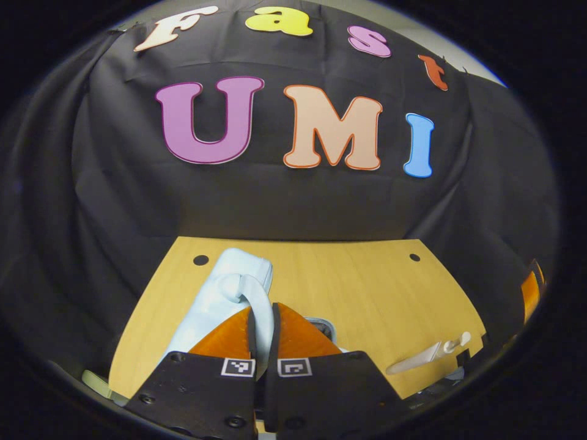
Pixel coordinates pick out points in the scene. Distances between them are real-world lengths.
Euclidean distance the spot at (108, 181) to the spot at (235, 170) - 0.49 m
the spot at (108, 181) depth - 0.45 m
sensor-to-spot at (157, 152) distance - 0.45 m
the spot at (206, 246) camera range - 0.64 m
the spot at (153, 128) depth (from camera) - 0.40 m
the spot at (206, 83) distance from viewpoint - 0.37 m
